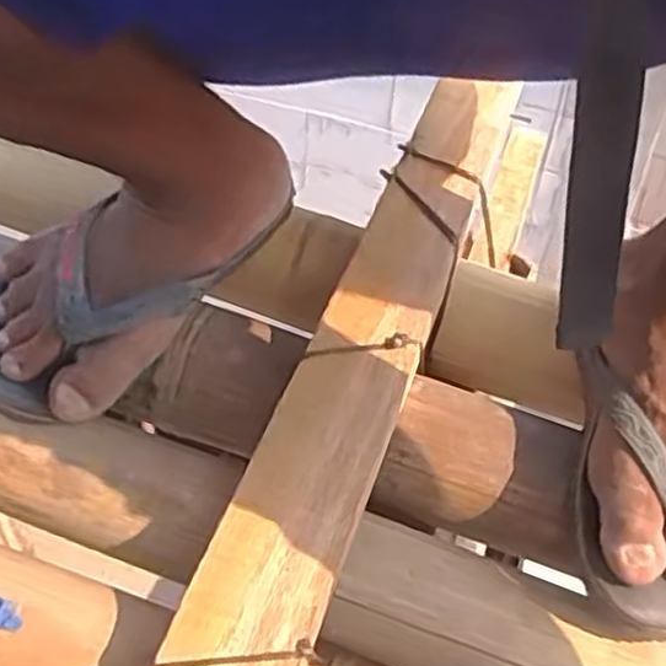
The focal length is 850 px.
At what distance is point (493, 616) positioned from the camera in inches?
15.86

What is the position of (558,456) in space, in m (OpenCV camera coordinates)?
(0.124, 0.068, 0.458)

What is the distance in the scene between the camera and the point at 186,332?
0.492m

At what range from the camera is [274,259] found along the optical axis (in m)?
0.547

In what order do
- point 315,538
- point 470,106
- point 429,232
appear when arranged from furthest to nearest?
point 470,106
point 429,232
point 315,538

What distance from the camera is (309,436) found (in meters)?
0.415

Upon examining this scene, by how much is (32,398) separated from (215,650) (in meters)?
0.185

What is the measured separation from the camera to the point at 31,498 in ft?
1.444

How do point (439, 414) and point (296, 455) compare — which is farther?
point (439, 414)

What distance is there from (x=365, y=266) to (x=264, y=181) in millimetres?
82

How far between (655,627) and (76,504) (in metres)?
0.292

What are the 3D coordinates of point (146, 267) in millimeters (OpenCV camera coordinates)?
(-101, -35, 475)

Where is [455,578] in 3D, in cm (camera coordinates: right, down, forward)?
(6.1, 12.2, 41.2)

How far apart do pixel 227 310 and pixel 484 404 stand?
0.161m

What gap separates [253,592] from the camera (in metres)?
0.360

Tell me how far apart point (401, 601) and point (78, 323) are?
0.220 metres

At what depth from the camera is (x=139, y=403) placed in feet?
1.608

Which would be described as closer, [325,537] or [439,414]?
[325,537]

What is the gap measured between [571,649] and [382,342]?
18.2cm

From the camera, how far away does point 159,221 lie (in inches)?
19.11

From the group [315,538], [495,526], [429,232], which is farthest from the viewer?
[429,232]

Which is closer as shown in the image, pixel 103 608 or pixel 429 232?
pixel 103 608

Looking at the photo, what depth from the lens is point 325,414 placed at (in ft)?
1.392
